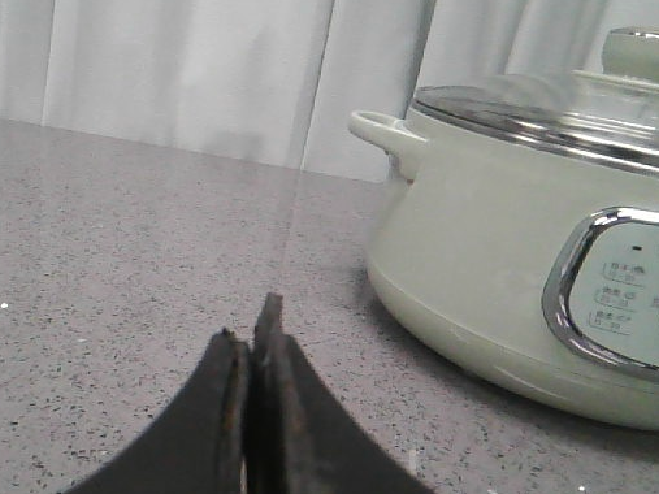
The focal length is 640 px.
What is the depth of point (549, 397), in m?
0.31
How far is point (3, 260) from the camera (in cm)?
39.8
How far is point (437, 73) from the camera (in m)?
0.74
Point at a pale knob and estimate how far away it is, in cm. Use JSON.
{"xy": [637, 53], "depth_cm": 34.9}
